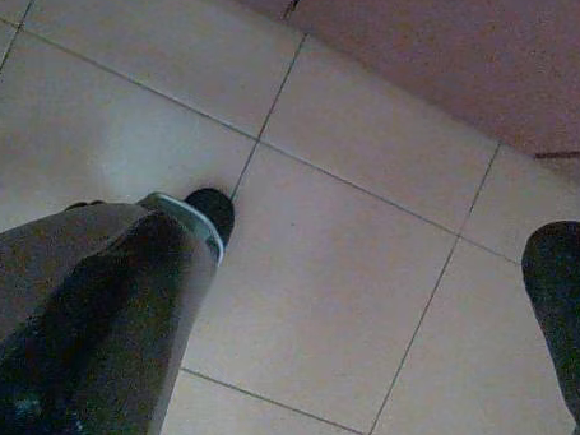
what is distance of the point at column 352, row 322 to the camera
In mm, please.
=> The camera is 656 mm from the point at column 352, row 322.
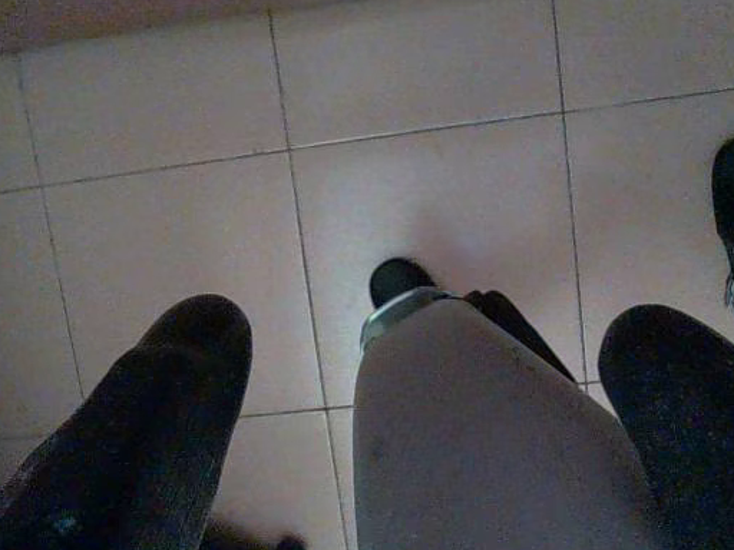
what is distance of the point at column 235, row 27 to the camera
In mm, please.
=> The camera is 576 mm from the point at column 235, row 27.
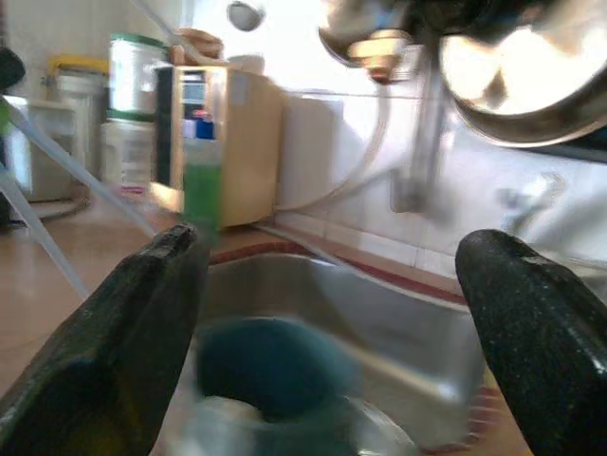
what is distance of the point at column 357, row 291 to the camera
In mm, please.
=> The camera is 597 mm from the point at column 357, row 291.
